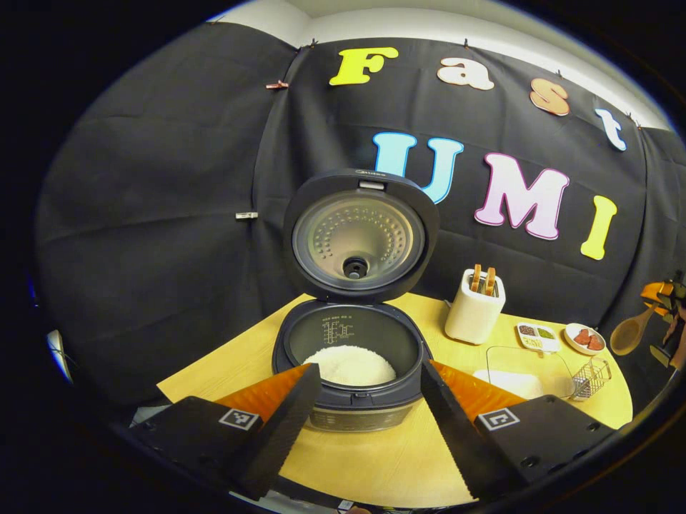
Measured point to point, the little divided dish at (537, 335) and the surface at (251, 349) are 82 cm apart.
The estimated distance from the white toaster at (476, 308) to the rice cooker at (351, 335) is 31 cm.
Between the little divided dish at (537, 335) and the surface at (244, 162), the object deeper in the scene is the surface at (244, 162).
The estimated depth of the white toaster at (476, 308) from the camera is 48 cm.
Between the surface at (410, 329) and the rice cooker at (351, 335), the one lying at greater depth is the rice cooker at (351, 335).
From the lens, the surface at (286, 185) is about 93 cm away.
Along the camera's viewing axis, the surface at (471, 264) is 72 cm out.
